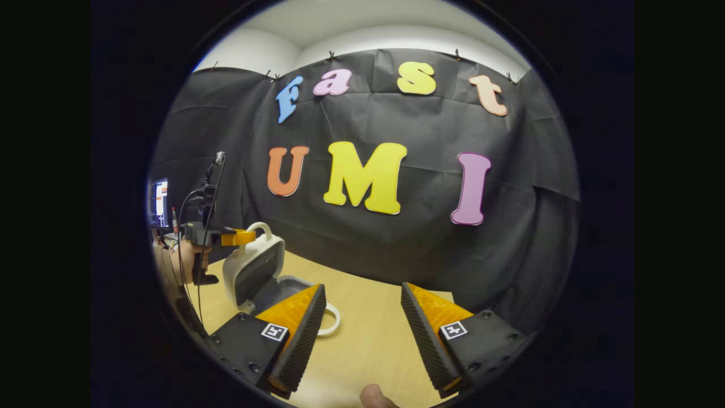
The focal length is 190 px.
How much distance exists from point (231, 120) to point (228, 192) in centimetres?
67.6

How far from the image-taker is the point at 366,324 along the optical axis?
0.482 meters

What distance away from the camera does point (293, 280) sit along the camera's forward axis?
603 millimetres

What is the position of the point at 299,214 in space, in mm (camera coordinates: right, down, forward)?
(-346, 48, 910)

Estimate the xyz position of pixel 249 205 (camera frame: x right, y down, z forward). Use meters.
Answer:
(-0.843, -0.006, 1.106)

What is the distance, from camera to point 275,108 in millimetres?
958

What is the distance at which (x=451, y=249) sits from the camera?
65.4 cm

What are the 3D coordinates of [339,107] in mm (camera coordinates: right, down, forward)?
(-125, -573, 763)

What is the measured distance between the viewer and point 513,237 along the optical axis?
1.881ft

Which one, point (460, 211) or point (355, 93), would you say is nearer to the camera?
point (460, 211)

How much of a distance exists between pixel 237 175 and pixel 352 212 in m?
0.980

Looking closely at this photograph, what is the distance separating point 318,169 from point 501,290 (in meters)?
1.185

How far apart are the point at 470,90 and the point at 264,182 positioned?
1.338m

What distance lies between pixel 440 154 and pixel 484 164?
7.58 inches

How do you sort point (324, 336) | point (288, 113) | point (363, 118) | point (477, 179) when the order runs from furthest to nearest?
1. point (288, 113)
2. point (363, 118)
3. point (477, 179)
4. point (324, 336)

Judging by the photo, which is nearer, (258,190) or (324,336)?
(324,336)

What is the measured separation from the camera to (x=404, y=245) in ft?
2.315

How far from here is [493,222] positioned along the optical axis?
23.52 inches

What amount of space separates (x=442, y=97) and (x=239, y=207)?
1.489 metres

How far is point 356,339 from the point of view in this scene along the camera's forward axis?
1.325ft

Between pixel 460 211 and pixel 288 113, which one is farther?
pixel 288 113

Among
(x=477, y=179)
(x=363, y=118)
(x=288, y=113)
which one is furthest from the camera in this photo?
(x=288, y=113)

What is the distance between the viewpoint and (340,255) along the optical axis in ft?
2.690
